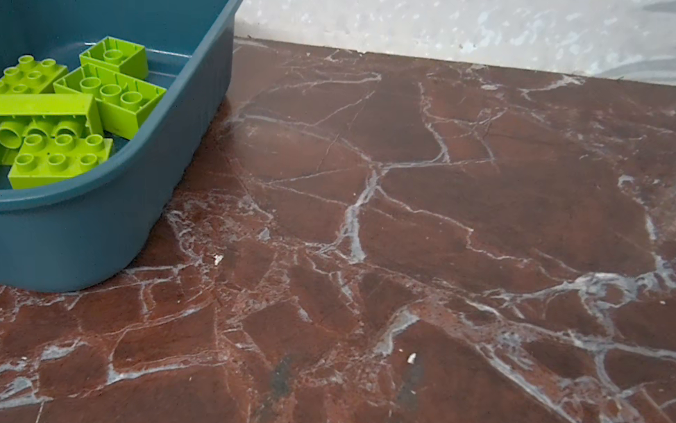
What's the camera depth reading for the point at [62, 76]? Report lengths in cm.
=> 29.3
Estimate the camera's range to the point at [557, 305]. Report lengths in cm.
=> 24.3
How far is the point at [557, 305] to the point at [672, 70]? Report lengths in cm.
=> 29.9
